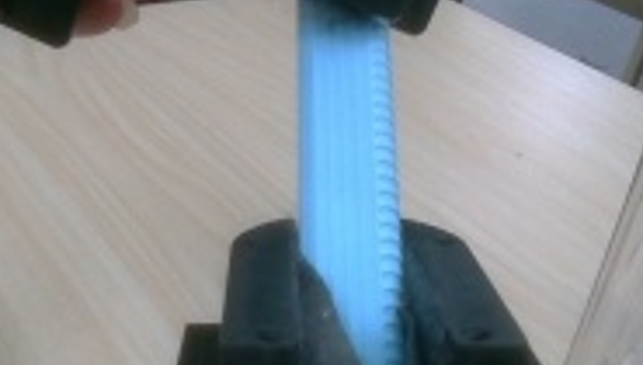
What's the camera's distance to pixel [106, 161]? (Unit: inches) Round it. Approx. 14 in.
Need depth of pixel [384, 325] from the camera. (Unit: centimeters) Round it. Approx. 8 cm.
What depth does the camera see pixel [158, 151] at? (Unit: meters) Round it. Approx. 0.37 m.
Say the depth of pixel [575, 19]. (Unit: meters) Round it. Approx. 2.06 m.
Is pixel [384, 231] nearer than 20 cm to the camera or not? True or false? True.
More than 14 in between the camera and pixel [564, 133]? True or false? True.
